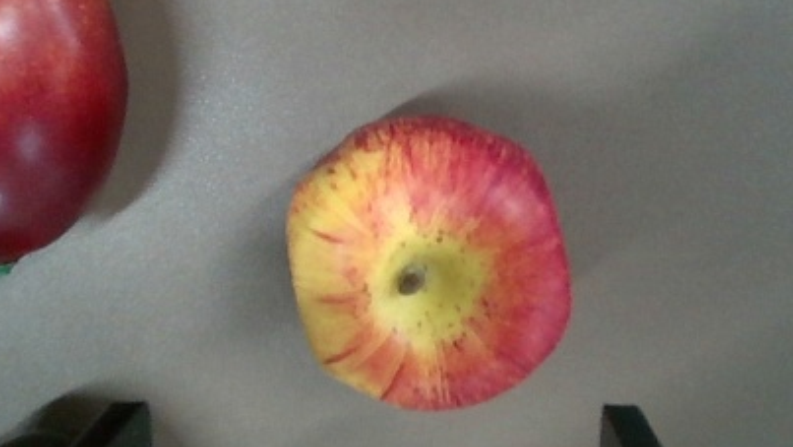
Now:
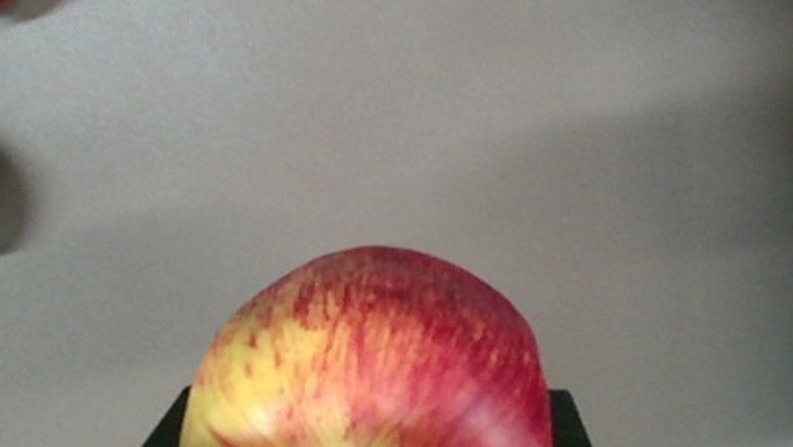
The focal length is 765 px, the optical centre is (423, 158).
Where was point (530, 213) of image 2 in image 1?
out of view
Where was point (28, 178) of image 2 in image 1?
[185, 430]
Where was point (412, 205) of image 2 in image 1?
[739, 287]
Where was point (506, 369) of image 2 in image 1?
moved
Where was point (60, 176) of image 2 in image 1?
[229, 412]
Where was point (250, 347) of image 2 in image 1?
moved
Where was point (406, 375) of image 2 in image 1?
moved
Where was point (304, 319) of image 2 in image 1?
moved
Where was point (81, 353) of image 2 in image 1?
out of view
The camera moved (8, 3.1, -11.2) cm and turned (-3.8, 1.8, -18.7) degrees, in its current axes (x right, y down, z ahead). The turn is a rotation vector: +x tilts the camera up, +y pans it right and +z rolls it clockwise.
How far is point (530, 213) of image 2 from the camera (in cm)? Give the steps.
Match in image 1: out of view, so can't triangulate
Estimated depth ≈ 35.3 cm
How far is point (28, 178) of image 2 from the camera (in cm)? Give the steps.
Match in image 1: (185, 430)
Lens distortion: small
Without the rotation = (185, 430) rotated by (3.8, -1.8, 18.7) degrees = (97, 285)
Parallax in y = 285 - 178 = 107 px
Pixels from centre = 285 - 158 = 127 px
Depth = (focal length × move down - pixels from centre × move ahead) / parallax = (765 × 3.1 - 127 × (-11.2)) / 107 = (2371.5 - (-1422.4)) / 107 = 3793.9 / 107 = 35.5 cm
